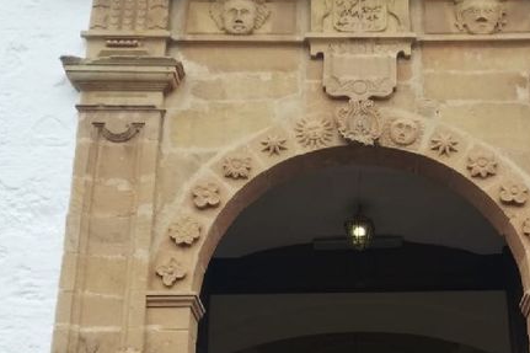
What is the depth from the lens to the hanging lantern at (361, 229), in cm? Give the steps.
Opposite edges: (358, 204), (360, 249)
Actual size across the line of sight ≈ 30.0 cm
Size in pixels = sqrt((360 - 358)^2 + (249 - 204)^2) = 45 px
Focal length ≈ 1170 px
Distance from the camera = focal length * actual size / size in pixels = 1170 * 30.0 / 45 = 780.0 cm
